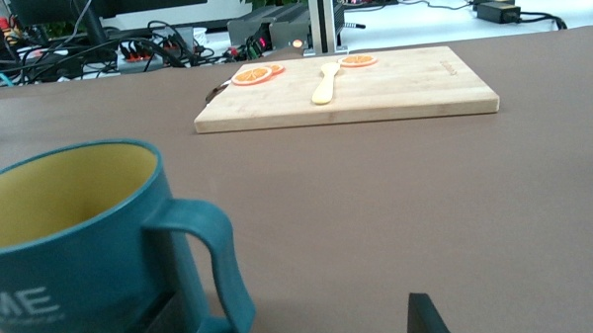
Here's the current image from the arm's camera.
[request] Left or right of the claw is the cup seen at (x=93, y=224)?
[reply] left
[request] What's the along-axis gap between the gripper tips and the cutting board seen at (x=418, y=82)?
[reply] 12.1 in
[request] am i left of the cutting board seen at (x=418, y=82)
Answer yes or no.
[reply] yes
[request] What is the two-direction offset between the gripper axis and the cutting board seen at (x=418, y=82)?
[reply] 5.1 in to the right, 5.6 in up
